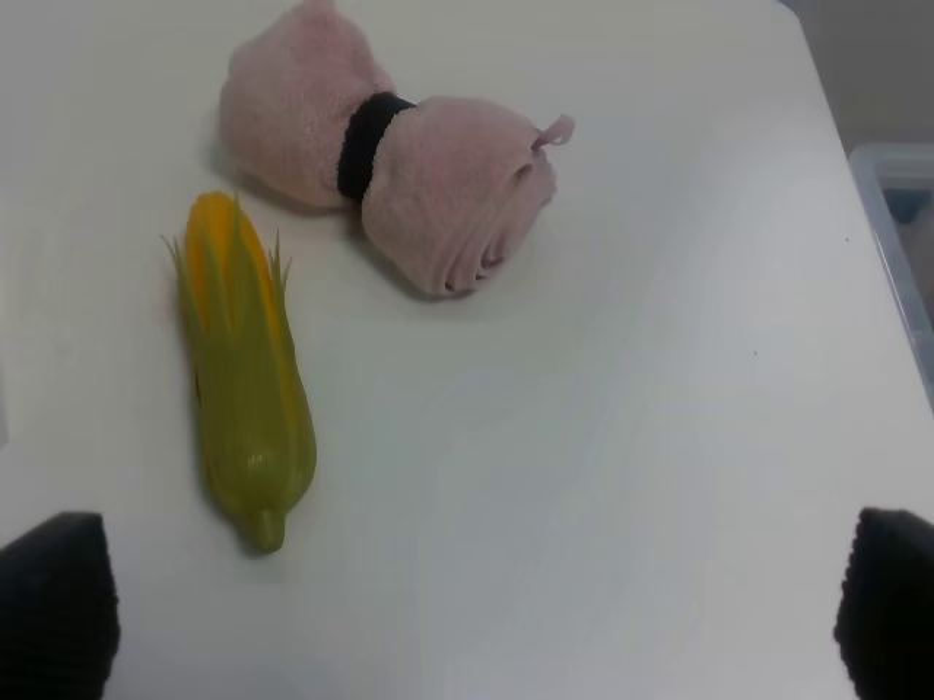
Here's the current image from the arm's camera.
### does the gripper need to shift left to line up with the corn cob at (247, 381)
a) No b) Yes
b) Yes

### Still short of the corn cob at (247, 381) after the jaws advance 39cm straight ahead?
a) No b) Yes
a) No

